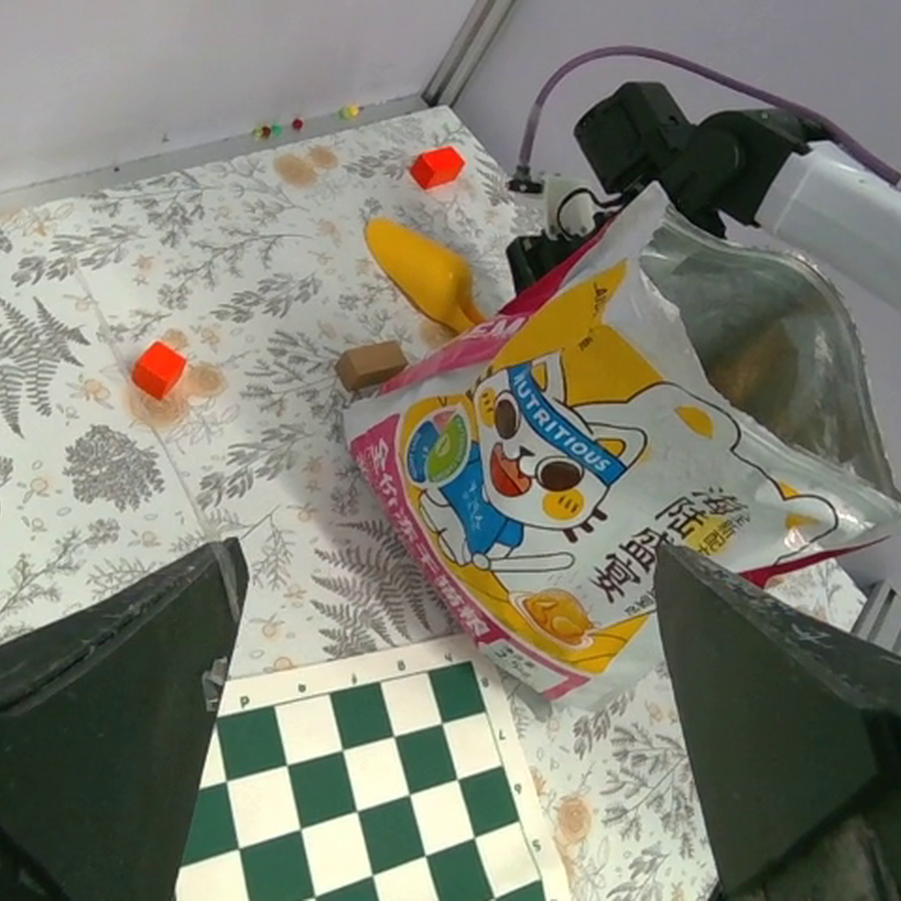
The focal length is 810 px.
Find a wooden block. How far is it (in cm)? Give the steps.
Location: (368, 365)
Edges: (338, 374), (404, 355)
Apparent span = √((404 - 338)² + (374 - 355)²) = 69 px
True span ≈ 5.8 cm
Distance = focal length × true span / apparent span = 810 × 5.8 / 69 = 68.1 cm
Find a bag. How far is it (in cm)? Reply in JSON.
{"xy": [556, 451], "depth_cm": 43.1}
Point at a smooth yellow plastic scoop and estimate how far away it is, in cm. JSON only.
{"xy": [423, 267], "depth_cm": 72.5}
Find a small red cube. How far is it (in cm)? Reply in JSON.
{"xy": [440, 164], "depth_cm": 81.0}
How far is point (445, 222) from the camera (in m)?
0.805
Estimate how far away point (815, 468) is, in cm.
38.4
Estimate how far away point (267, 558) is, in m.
0.544
